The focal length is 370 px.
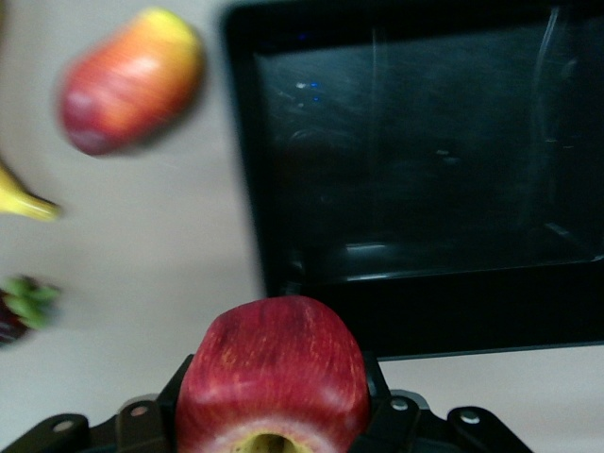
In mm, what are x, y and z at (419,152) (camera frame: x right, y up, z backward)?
(96, 66, -307)

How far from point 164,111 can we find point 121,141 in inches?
1.50

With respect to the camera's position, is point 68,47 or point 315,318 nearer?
point 315,318

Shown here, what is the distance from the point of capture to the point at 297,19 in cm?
23.9

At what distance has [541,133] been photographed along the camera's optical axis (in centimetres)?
29.9

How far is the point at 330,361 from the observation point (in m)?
0.12

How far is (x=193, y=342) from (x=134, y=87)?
26.7cm

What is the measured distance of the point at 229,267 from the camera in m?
0.36

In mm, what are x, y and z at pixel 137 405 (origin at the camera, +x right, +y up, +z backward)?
(-52, -54, -113)

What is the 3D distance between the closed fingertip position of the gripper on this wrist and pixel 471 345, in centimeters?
17.7

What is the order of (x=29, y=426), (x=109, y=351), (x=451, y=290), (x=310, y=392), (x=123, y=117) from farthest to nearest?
(x=29, y=426) → (x=109, y=351) → (x=451, y=290) → (x=123, y=117) → (x=310, y=392)

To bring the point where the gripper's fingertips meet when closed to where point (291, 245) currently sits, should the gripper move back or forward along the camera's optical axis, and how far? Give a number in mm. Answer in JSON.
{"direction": "forward", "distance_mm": 181}

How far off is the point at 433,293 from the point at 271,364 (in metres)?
0.25

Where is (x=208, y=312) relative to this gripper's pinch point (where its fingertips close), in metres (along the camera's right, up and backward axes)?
(-0.090, -0.023, -0.215)

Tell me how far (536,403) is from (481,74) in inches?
15.01

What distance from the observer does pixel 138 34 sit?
0.772 ft

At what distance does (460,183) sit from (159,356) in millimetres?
358

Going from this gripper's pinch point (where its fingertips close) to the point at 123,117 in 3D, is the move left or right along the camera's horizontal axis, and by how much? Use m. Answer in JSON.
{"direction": "left", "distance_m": 0.112}

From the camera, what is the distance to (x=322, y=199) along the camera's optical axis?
12.83 inches

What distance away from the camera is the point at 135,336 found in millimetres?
393

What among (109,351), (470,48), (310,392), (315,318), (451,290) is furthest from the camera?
(109,351)

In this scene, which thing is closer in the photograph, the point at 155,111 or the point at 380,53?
the point at 155,111

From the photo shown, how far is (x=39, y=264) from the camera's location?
1.175 feet

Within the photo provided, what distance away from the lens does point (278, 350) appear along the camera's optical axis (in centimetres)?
12.1

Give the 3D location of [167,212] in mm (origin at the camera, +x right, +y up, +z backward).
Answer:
(-126, 16, -334)

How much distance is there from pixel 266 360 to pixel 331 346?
0.080 feet
